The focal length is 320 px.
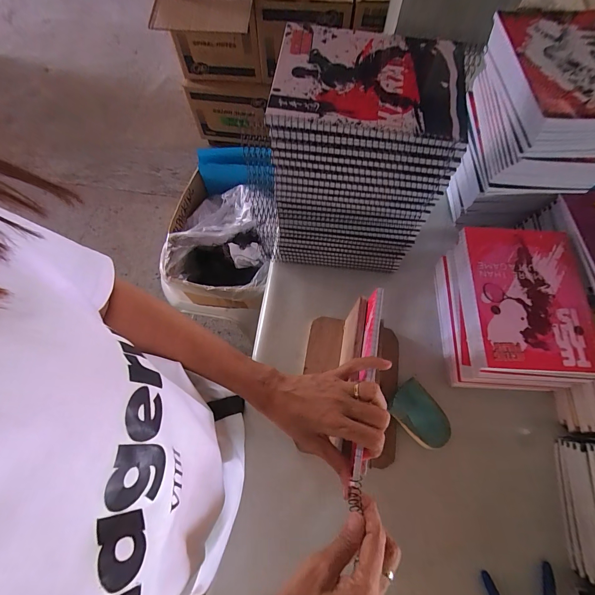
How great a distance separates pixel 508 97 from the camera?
1.365ft

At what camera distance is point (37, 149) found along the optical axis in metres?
1.466

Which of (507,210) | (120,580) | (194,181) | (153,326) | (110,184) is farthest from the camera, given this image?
(110,184)

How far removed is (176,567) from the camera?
0.241 meters

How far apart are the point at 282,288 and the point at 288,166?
0.216 meters

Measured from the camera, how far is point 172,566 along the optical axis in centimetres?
23.5

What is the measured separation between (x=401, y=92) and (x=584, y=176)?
0.982 feet

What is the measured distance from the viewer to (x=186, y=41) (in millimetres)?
1013

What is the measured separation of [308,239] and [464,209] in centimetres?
26.2

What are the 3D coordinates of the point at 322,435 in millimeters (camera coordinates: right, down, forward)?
(26, 141, 324)

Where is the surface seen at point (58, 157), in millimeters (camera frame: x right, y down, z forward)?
(-1123, -658, 1486)

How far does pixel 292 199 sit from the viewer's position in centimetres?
39.9

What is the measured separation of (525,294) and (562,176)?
0.172 m

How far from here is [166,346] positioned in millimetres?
344

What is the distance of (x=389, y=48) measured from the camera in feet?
1.119

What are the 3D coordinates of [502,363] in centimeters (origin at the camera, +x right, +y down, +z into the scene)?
(24.6, 7.9, 38.0)

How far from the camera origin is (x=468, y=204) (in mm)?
496

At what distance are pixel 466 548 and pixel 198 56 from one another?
1.470 meters

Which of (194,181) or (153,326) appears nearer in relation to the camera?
(153,326)

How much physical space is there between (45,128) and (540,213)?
2034mm

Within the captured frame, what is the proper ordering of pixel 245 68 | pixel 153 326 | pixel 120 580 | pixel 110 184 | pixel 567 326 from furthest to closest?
pixel 110 184
pixel 245 68
pixel 567 326
pixel 153 326
pixel 120 580

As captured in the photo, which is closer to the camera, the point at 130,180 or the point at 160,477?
the point at 160,477

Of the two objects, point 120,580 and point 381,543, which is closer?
point 120,580
